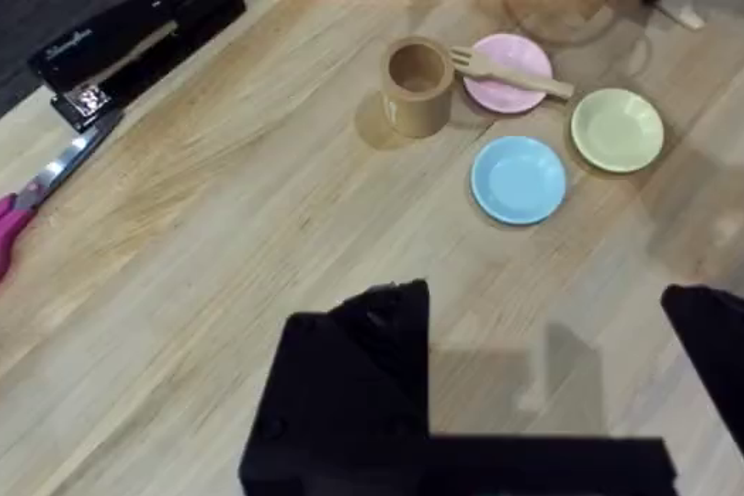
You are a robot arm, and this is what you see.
Tell me how wide the brown container located at <417, 70> is. 51 millimetres.
What's the physical length of the brown container located at <417, 70>? 77 millimetres.
From where this photo was taken, how far away is the pink plate located at <515, 51>? 463 millimetres.
